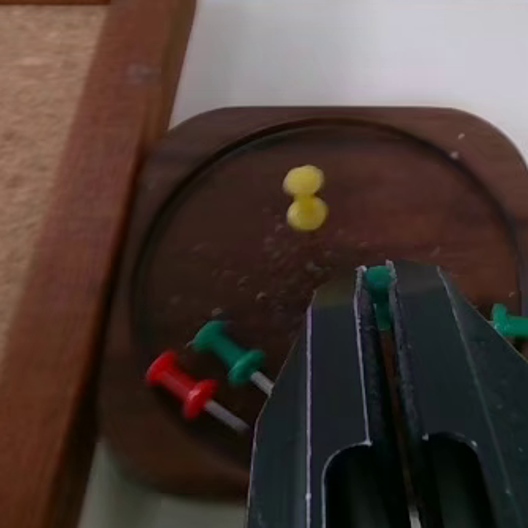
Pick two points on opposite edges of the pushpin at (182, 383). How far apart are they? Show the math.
Physical span: about 2.2 cm
Edge pixels: (155, 359), (232, 429)
Span in pixels = sqrt((232 - 155)^2 + (429 - 359)^2) = 104 px
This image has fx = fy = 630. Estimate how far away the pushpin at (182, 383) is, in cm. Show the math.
Depth = focal length * physical span / span in pixels = 630 * 2.2 / 104 = 13.3 cm
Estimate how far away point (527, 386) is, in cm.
6.7
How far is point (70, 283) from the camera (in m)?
0.144
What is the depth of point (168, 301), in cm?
14.4
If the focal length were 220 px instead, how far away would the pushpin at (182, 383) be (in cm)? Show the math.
Depth = focal length * physical span / span in pixels = 220 * 2.2 / 104 = 4.7 cm
